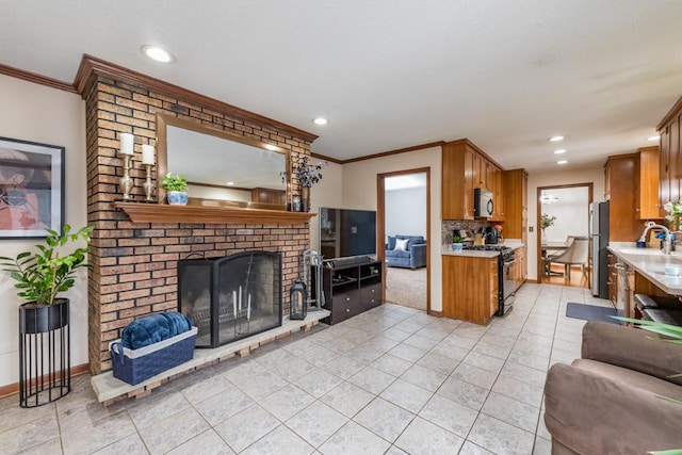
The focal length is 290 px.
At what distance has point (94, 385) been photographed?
1969mm

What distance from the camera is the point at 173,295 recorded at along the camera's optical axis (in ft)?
8.03

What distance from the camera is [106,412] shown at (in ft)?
6.30

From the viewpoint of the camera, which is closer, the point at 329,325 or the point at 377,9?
the point at 377,9

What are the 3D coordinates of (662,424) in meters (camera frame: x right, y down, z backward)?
(1.07, 0.66, -0.95)

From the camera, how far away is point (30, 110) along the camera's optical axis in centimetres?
217

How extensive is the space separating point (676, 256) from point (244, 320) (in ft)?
14.7

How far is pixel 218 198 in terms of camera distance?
2.71m

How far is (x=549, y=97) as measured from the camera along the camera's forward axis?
2.53m

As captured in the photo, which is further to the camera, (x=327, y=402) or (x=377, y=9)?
(x=327, y=402)

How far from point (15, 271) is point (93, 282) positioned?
431 mm

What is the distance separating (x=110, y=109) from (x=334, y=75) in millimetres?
1689

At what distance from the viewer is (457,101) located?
2629mm

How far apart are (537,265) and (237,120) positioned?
6.33 meters

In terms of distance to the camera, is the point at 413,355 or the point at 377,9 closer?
the point at 377,9

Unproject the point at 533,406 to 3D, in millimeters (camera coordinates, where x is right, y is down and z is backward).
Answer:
(1328, 1236, -1972)

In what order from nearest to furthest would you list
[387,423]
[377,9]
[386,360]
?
[377,9], [387,423], [386,360]

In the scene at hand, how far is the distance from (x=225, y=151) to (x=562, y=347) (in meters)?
3.92

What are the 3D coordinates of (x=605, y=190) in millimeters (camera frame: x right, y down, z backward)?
(4748, -669, -5121)

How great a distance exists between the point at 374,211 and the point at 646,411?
3697 millimetres

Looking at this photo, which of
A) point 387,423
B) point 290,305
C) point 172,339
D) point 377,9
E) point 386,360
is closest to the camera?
point 377,9

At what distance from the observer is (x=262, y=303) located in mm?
3035

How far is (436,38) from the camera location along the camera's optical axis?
174cm
